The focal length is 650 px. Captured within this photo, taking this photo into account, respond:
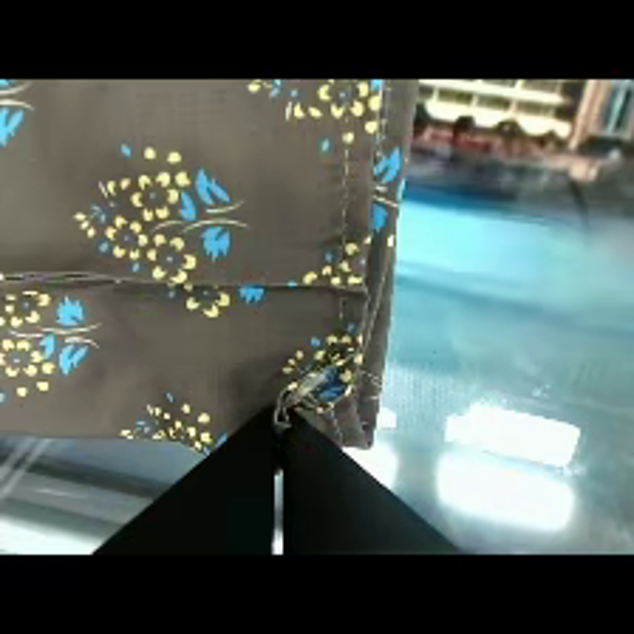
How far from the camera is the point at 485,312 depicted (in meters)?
0.16
